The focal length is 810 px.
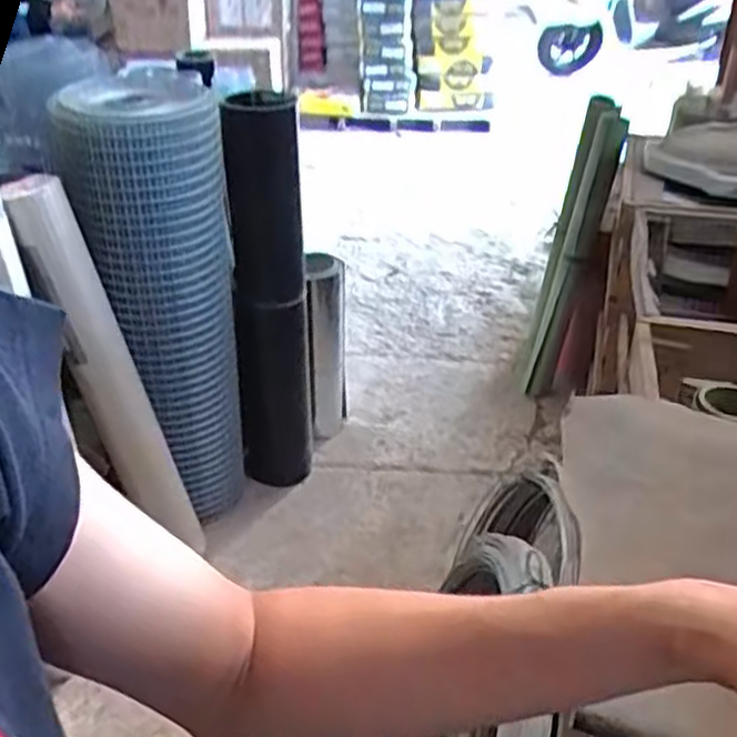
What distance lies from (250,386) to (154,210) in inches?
32.42

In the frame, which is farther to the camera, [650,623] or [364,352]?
[364,352]

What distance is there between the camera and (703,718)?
0.45 m

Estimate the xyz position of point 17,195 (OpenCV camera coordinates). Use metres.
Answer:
(-0.664, -0.326, 1.523)

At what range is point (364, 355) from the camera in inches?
115.15

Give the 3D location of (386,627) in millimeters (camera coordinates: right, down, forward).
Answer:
(8, 119, 373)

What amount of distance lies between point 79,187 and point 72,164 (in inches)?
1.78

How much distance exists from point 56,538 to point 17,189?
4.616ft

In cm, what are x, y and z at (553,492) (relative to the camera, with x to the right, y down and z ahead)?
(33.1, 22.2, 145.1)

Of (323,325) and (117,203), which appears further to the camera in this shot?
(323,325)

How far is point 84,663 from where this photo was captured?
1.197 ft

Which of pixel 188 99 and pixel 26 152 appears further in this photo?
pixel 26 152

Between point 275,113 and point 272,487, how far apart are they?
1.04 meters

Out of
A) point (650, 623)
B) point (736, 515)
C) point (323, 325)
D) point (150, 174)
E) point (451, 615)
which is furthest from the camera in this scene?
point (323, 325)

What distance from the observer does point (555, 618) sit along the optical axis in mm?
330

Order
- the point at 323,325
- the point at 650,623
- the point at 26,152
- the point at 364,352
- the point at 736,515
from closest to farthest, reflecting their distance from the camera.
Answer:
the point at 650,623
the point at 736,515
the point at 26,152
the point at 323,325
the point at 364,352

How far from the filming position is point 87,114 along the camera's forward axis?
5.262 ft

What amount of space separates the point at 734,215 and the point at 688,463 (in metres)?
1.29

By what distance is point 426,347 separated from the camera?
296.6 centimetres

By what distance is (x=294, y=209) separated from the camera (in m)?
1.94

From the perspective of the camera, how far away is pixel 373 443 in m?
2.44

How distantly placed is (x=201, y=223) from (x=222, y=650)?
1419 mm

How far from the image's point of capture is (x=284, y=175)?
187.9cm
